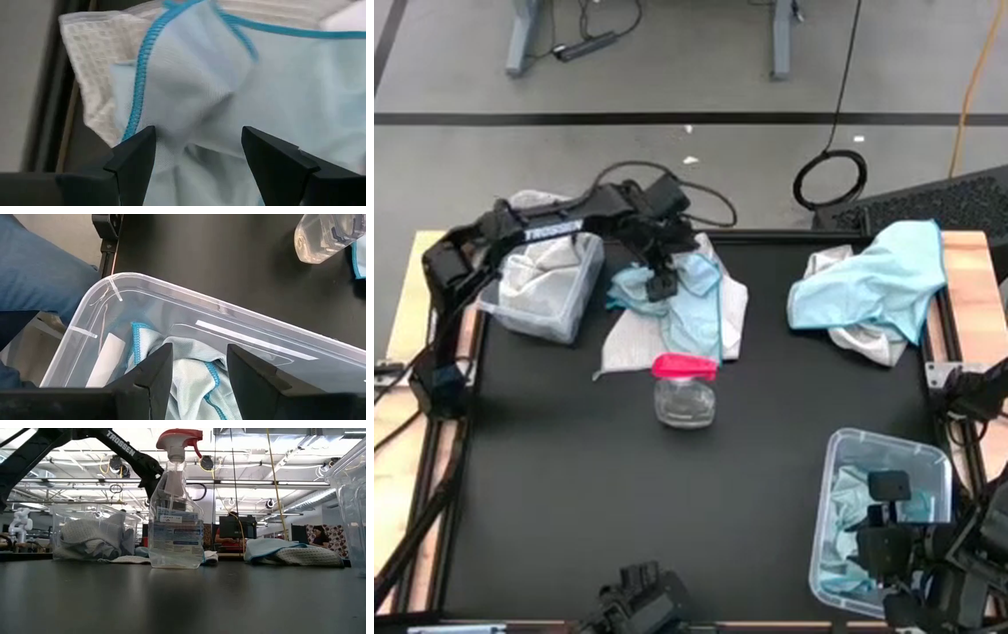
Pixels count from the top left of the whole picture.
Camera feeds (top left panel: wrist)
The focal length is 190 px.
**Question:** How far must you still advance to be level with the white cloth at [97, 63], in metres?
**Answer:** 0.057 metres.

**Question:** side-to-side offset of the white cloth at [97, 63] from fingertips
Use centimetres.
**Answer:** Left 8.1 centimetres.

